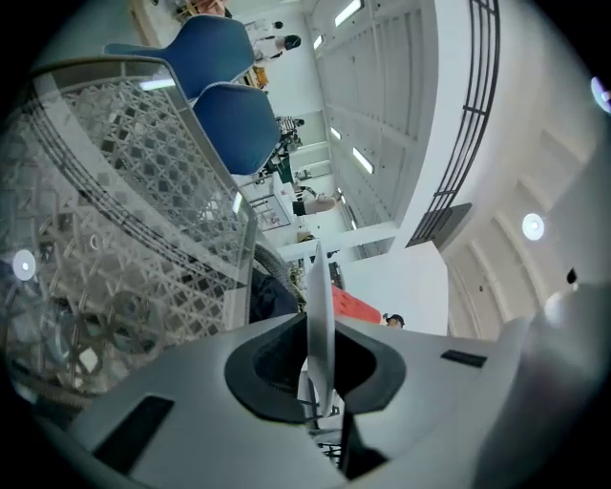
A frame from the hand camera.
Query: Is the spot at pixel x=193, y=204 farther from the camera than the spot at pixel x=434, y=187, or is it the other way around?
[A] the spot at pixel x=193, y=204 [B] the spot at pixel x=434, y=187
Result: [B]
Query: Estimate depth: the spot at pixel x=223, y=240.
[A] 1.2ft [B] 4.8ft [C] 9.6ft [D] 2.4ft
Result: [A]
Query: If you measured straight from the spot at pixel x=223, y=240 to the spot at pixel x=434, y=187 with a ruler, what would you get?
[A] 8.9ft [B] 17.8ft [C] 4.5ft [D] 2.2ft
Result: [A]
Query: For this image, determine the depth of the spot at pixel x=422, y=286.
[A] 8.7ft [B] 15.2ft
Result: [A]
